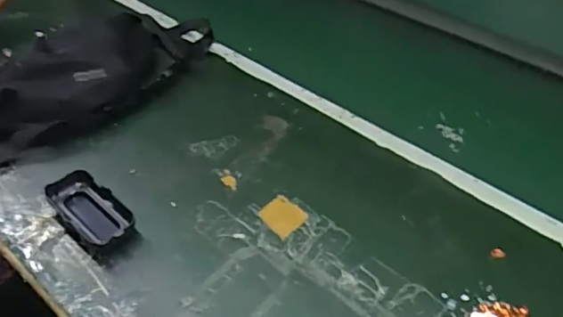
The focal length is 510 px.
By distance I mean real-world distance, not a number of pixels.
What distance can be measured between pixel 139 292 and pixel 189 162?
6.96 inches

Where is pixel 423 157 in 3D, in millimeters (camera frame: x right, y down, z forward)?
(175, -2, 627)

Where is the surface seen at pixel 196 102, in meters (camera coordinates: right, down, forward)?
(-0.110, -0.072, 0.660)

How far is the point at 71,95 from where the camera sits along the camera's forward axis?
0.625 meters

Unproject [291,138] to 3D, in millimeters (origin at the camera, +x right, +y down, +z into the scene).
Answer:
(13, -25, 647)

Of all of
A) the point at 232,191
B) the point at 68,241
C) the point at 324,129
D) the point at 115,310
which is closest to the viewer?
the point at 115,310

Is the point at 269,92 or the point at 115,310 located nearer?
the point at 115,310

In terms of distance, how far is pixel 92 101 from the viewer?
2.089 feet

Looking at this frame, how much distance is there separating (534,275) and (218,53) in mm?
509

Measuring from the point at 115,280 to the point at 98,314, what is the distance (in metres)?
0.038

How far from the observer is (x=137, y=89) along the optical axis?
676 mm

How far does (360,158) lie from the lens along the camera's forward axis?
24.90 inches

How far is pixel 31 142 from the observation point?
1.983ft

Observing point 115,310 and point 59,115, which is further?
point 59,115

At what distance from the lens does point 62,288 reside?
49.7 cm

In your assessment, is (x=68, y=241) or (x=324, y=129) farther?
(x=324, y=129)

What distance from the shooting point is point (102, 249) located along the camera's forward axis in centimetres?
51.6

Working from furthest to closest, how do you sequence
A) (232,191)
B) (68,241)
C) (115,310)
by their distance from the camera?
(232,191) > (68,241) > (115,310)

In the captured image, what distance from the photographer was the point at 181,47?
762 mm

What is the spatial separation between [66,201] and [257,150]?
22.5 centimetres

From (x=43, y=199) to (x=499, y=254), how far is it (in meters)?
0.494

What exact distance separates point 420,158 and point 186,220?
0.293 meters

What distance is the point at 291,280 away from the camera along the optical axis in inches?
20.03
